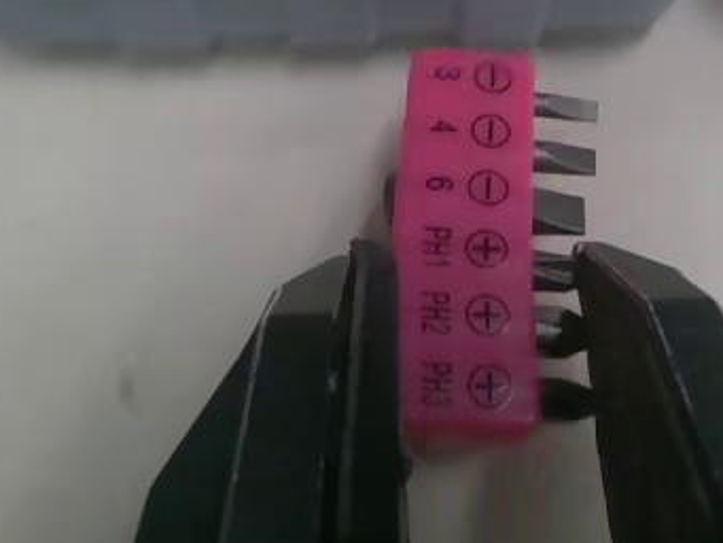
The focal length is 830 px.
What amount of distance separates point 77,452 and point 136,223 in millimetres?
31

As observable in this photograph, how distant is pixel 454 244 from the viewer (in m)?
0.096

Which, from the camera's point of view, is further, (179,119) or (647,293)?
(179,119)

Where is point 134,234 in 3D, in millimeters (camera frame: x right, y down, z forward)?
(-31, -5, 115)

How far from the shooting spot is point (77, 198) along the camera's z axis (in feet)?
0.385

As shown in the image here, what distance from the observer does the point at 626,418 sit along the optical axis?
0.080 meters

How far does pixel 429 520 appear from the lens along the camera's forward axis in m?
0.097

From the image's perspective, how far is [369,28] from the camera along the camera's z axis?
0.121 m

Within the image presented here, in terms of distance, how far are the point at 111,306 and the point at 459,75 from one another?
0.174ft

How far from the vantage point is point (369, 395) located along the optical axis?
0.227 feet

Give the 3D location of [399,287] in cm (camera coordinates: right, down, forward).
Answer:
(0.4, 0.2, 9.4)

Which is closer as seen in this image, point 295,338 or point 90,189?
point 295,338

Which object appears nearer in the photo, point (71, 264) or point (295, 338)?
point (295, 338)

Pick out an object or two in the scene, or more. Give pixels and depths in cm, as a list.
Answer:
- case (280,1): 11.5 cm
- bit holder (469,230): 9.7 cm

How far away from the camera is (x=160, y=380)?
10.6 centimetres

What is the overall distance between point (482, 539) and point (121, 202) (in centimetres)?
6.4

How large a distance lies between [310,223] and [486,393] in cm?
3.9

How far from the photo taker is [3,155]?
12.0 cm
